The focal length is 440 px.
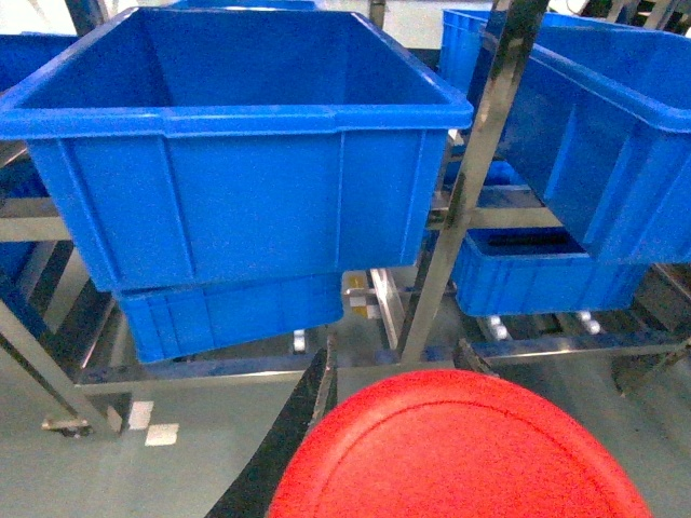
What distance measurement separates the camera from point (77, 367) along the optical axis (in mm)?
812

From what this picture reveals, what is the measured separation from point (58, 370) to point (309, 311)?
0.448m

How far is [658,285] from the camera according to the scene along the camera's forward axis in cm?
104.7

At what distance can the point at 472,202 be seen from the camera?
565 millimetres

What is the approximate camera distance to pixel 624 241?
0.456 m

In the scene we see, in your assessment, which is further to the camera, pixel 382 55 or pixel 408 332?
pixel 408 332

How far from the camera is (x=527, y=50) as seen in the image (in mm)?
428

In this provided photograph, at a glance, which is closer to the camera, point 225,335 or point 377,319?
point 225,335

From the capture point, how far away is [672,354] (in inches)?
39.47

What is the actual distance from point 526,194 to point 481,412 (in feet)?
1.953

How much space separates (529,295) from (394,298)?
296 millimetres

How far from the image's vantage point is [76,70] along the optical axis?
40.3 centimetres

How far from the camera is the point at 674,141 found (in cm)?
38.4

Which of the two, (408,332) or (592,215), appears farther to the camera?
(408,332)

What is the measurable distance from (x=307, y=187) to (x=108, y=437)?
902mm

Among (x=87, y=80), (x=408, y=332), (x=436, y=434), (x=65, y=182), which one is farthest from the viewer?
(x=408, y=332)

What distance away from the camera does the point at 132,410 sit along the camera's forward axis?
1.026m

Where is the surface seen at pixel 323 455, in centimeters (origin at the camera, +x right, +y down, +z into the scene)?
(-0.5, 2.7, 6.5)

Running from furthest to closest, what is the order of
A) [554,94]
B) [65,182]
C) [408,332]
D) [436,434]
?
1. [408,332]
2. [554,94]
3. [65,182]
4. [436,434]

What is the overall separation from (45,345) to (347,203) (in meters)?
0.635

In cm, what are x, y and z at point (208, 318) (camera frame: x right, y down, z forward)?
(-27.5, 8.7, 81.4)

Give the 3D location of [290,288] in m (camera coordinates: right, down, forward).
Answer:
(-0.126, 0.032, 0.837)

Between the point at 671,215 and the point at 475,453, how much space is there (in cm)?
48.4
